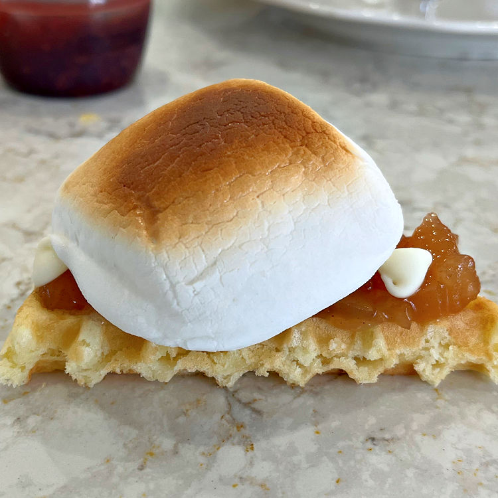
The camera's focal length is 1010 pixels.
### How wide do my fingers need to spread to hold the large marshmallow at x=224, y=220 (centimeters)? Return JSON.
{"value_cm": 4.6}

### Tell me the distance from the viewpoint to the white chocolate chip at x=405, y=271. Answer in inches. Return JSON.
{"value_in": 5.7}

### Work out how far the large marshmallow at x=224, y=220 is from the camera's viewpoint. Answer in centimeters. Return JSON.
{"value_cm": 13.4}

